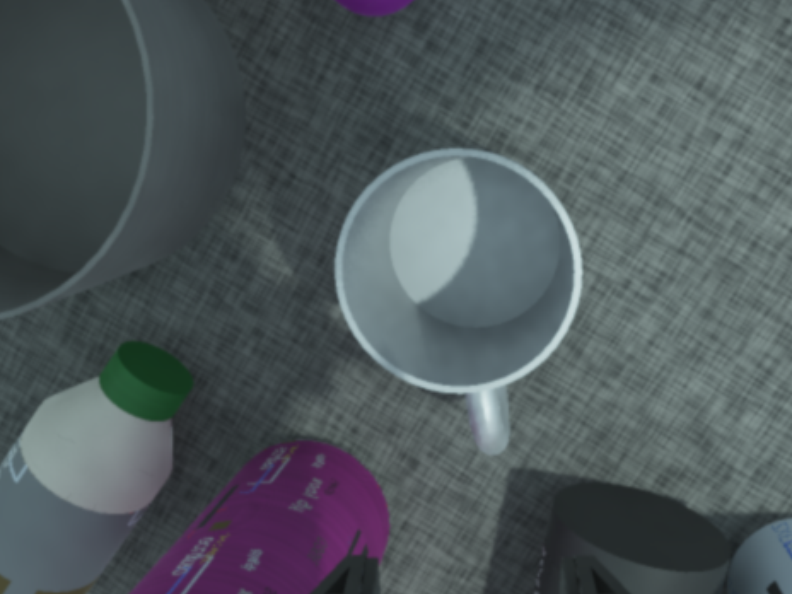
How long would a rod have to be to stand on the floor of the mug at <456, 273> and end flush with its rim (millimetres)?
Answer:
roughly 71 mm
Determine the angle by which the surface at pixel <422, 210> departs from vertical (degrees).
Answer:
roughly 90°
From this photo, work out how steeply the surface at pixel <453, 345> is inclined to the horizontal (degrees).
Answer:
roughly 88°
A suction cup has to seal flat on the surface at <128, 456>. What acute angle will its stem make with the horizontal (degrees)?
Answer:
roughly 41°
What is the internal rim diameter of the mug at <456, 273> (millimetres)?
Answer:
roughly 66 mm
